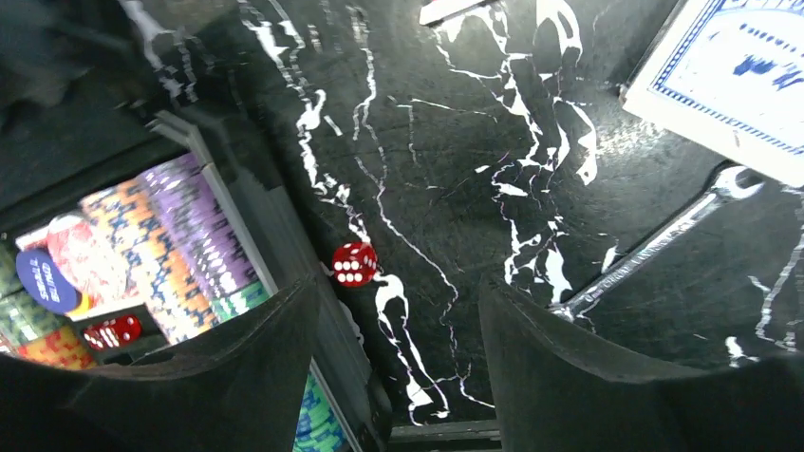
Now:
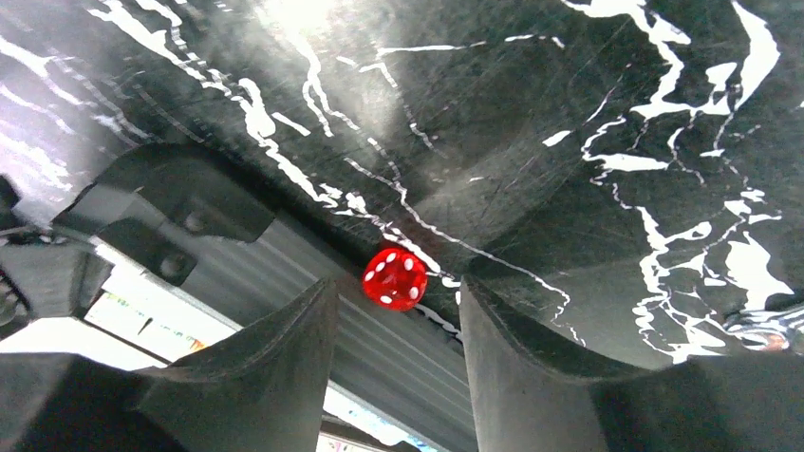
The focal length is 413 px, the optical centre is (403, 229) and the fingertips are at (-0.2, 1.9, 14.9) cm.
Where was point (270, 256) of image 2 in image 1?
[274, 205]
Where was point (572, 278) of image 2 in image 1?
[464, 274]
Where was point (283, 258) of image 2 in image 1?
[280, 211]
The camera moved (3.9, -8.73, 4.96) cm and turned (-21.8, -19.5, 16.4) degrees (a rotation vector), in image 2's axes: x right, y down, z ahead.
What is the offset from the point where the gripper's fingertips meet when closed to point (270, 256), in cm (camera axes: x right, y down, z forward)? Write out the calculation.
In image 1: (274, 205)
Lens distortion: small
Corrected for the turn = (274, 205) rotated by (21.8, 19.5, -16.4) degrees = (389, 62)
Parallax in y = 62 - 256 = -194 px
Pixels from centre = 62 - 229 = -167 px
Depth = (focal length * move down - pixels from centre * move ahead) / parallax = (413 * (-8.73) - (-167) * 4.96) / (-194) = (-3605.49 - (-828.32)) / (-194) = -2777.17 / (-194) = 14.3 cm
Right of the camera = (x - centre x) * depth / focal length = (270 - 403) * 14.3 / 413 = -4.6 cm
Down from the camera = (y - centre y) * depth / focal length = (256 - 229) * 14.3 / 413 = 0.9 cm
Offset = (right, down, depth) - fingertips = (-4.6, 0.9, 14.3) - (-0.2, 1.9, 14.9) = (-4.4, -1.0, -0.6) cm
If I closed now, would that point be between the fingertips? maybe
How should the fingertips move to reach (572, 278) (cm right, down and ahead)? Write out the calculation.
In image 1: (464, 274)
Lens distortion: small
Corrected for the turn = (464, 274) rotated by (21.8, 19.5, -16.4) degrees = (615, 64)
Parallax in y = 64 - 278 = -214 px
Pixels from centre = 64 - 229 = -165 px
Depth = (focal length * move down - pixels from centre * move ahead) / parallax = (413 * (-8.73) - (-165) * 4.96) / (-214) = (-3605.49 - (-818.4)) / (-214) = -2787.09 / (-214) = 13.0 cm
Right of the camera = (x - centre x) * depth / focal length = (572 - 403) * 13.0 / 413 = 5.3 cm
Down from the camera = (y - centre y) * depth / focal length = (278 - 229) * 13.0 / 413 = 1.5 cm
Offset = (right, down, depth) - fingertips = (5.3, 1.5, 13.0) - (-0.2, 1.9, 14.9) = (5.5, -0.4, -1.9) cm
If I closed now, would that point be between the fingertips? no
